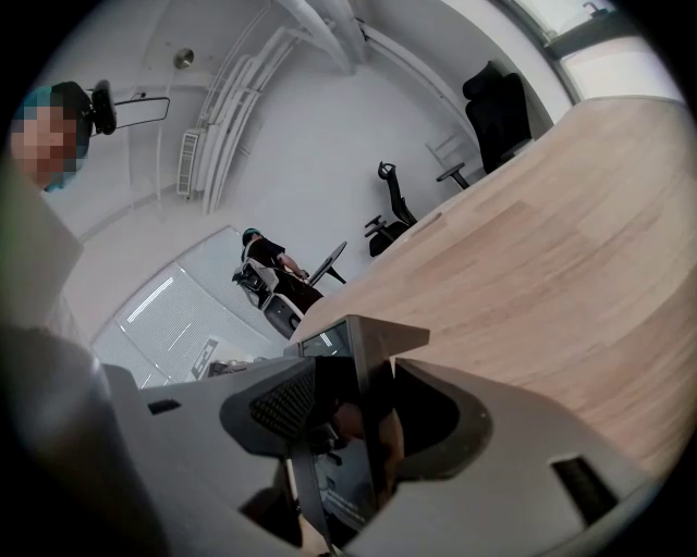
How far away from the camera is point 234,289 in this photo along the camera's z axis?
2055mm

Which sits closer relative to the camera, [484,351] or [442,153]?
[484,351]

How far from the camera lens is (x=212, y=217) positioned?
2215 millimetres

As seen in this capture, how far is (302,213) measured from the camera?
7.418 ft

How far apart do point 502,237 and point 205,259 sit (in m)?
2.924

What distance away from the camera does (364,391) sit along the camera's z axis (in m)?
0.077

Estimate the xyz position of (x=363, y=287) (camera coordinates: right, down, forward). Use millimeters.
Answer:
(37, 28, 488)

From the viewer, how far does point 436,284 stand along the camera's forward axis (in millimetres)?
249

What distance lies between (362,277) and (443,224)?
0.981 feet

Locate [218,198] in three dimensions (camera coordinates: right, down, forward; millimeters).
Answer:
(-2150, -1300, 2092)

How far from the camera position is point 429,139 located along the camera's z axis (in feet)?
4.566

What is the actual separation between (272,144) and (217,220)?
60.88 inches

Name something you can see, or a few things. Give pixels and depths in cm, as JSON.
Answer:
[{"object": "thin black panel", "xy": [367, 401], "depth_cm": 7.6}]

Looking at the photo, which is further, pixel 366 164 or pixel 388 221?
pixel 388 221

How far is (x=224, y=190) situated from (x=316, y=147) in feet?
6.299

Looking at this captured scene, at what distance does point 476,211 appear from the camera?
27.1 cm

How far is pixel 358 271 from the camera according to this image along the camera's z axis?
257.6cm

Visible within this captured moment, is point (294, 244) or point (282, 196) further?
point (294, 244)
